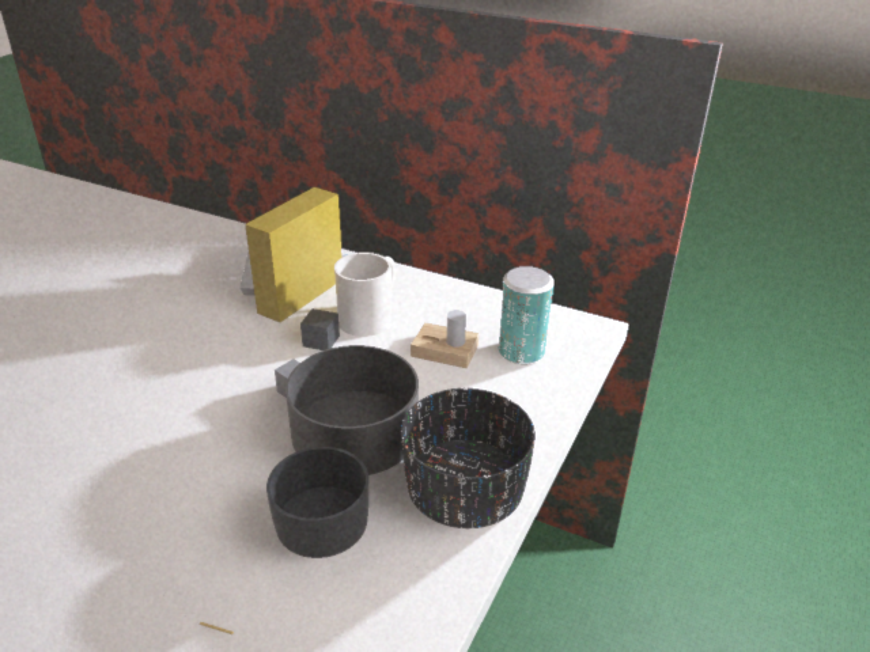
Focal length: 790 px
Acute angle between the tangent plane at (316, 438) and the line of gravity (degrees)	0
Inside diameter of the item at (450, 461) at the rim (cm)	14.1
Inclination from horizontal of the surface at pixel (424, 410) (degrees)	88
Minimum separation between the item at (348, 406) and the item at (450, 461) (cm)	0.8
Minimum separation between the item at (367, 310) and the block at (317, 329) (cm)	1.2
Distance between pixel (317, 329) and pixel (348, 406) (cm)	14.0
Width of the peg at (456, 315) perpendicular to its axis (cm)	2.7
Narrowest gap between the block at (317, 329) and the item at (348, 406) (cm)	9.4
